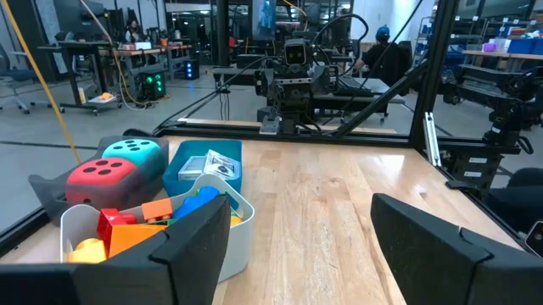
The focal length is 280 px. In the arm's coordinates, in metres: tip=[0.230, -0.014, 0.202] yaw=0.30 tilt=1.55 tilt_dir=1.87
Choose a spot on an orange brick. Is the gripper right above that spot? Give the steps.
Orange brick: pixel (157, 211)
Going straight down, the gripper lands: below the image
Error right in the image ≈ -0.146 m
Error up in the image ≈ 0.189 m
Image right, in the arm's axes = (cos(yaw), sin(yaw)) = (cos(0.30), sin(0.30)) = (0.955, 0.296)
Image up, in the arm's axes = (-sin(yaw), cos(yaw)) = (-0.296, 0.955)
Move = error right · image right + error up · image up = -0.146 · (0.955, 0.296) + 0.189 · (-0.296, 0.955) = (-0.195, 0.137) m
Goal = tip + move = (0.230, -0.014) + (-0.195, 0.137) = (0.035, 0.123) m
Length of the move = √((-0.195)² + 0.137²) = 0.238 m
Lined up (within 0.02 m)? 0.238 ≥ 0.02, so no
